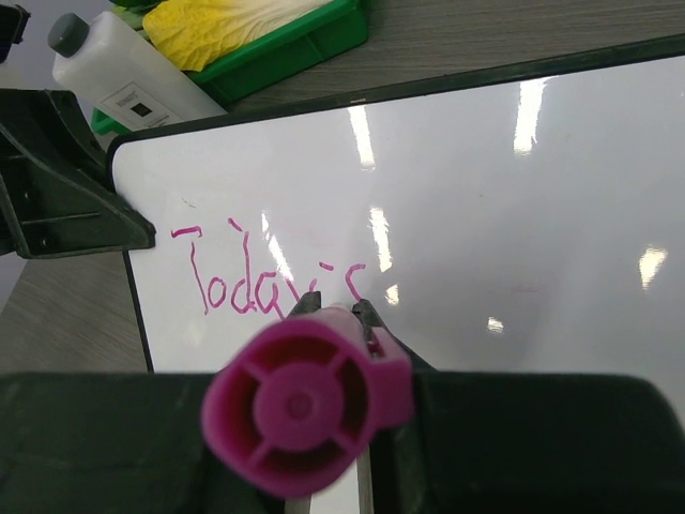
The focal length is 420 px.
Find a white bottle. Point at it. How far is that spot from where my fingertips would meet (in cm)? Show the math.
Where the fingertips would meet: pixel (335, 307), depth ≈ 14.9 cm
White bottle: pixel (105, 63), depth ≈ 35.9 cm
Ahead = object depth - fingertip depth = 35.9 - 14.9 = 21.0 cm
Right of the fingertips ≈ -20.4 cm
Down from the fingertips ≈ -18.5 cm
Straight-line distance = √(ahead² + right² + down²) = √(21.0² + (-20.4)² + (-18.5)²) = 34.6 cm
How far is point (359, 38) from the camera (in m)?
0.425
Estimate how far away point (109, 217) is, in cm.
25.0
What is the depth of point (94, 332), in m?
0.483
